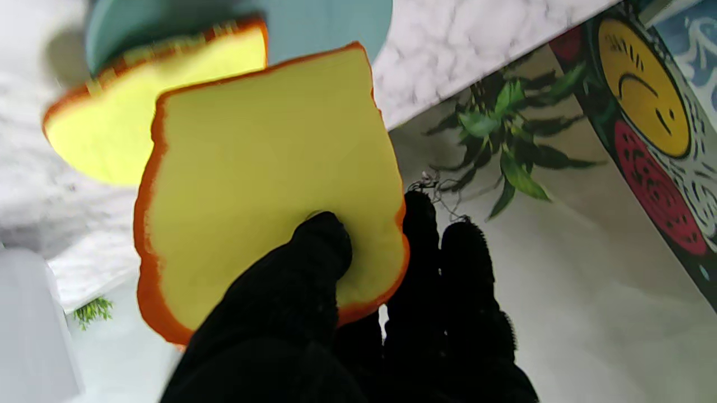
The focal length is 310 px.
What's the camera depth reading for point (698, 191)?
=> Estimated at 518 millimeters.
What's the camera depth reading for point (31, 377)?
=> Estimated at 261 millimeters.
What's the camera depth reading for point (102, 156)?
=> Estimated at 182 millimeters.
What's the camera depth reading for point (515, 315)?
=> Estimated at 550 millimeters.
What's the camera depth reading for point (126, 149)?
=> Estimated at 189 millimeters.
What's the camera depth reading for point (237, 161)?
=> Estimated at 129 millimeters.
